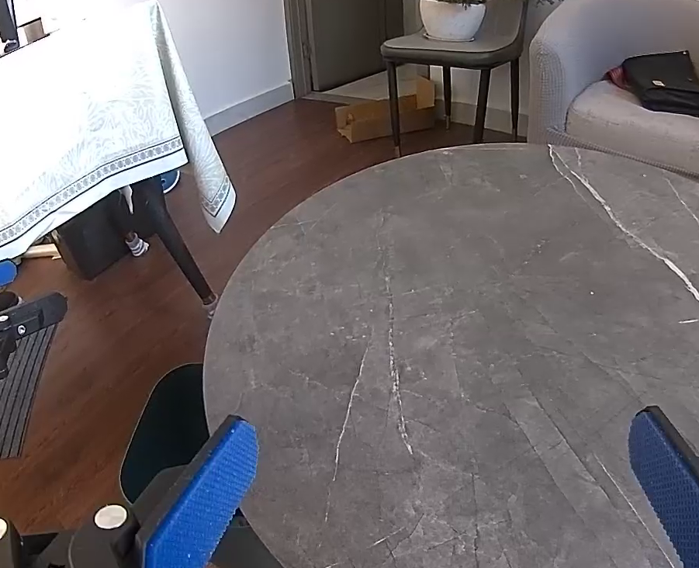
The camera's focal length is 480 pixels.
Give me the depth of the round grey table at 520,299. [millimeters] 288
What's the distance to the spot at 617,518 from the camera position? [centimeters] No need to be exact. 17
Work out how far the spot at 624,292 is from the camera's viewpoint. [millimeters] 278
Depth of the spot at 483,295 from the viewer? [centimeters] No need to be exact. 30
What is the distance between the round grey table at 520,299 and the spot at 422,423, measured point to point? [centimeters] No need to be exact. 11
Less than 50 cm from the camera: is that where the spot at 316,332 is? Yes.
